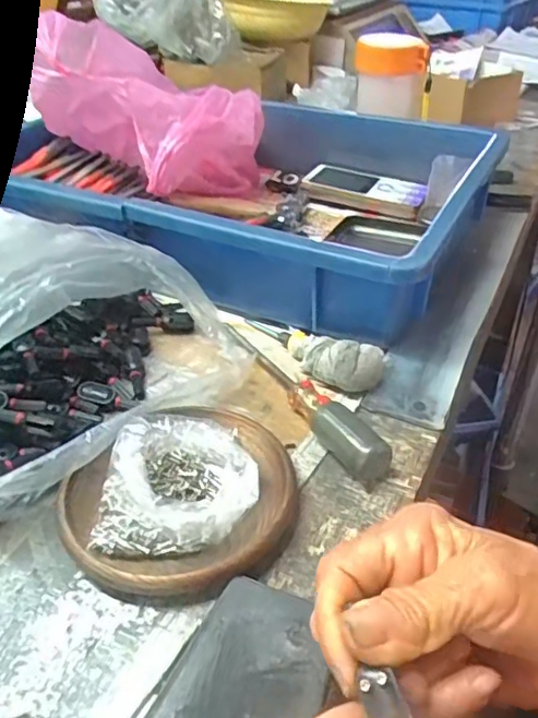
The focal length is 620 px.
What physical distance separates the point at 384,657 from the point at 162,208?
1.075 feet

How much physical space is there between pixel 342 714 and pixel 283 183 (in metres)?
0.53

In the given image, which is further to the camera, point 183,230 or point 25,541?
point 183,230

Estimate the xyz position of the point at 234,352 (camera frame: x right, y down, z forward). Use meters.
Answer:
(-0.024, -0.004, 0.427)

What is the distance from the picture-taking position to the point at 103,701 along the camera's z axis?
244 mm

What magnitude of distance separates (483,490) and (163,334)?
2.545 ft

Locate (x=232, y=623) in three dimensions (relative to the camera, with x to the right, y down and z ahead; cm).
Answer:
(-1.5, 11.1, 25.6)

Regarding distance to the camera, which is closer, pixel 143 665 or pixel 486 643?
pixel 486 643

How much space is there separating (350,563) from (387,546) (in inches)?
0.60

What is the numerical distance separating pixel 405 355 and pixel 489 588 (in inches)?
9.22

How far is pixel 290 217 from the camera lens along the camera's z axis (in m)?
0.56

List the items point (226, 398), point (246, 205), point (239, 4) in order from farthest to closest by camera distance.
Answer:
point (239, 4), point (246, 205), point (226, 398)

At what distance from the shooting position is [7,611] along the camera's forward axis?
27.8 cm

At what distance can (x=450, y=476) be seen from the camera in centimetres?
104.2

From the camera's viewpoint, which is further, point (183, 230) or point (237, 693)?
point (183, 230)

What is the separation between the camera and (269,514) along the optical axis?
301 mm

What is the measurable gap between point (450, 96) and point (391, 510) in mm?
625

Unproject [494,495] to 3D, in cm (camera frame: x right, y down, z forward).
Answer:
(39.8, 24.2, 105.6)

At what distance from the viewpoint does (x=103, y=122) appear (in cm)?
54.7

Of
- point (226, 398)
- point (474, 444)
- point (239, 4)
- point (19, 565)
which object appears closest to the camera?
point (19, 565)

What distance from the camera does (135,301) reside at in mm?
455

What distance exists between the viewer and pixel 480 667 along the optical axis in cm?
20.9

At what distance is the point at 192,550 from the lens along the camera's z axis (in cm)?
28.4
